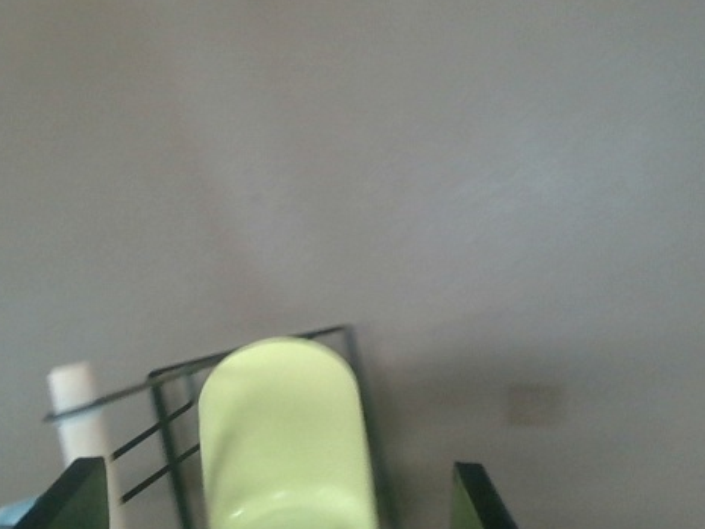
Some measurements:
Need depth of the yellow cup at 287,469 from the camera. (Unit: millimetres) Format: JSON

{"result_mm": 177}

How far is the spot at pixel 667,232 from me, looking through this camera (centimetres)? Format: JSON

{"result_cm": 31.9}

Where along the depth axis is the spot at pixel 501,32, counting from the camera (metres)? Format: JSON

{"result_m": 0.337}

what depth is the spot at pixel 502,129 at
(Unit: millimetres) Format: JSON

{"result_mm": 336}

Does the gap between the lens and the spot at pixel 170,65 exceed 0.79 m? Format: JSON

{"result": false}

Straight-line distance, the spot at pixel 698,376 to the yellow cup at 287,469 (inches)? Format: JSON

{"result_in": 9.6}

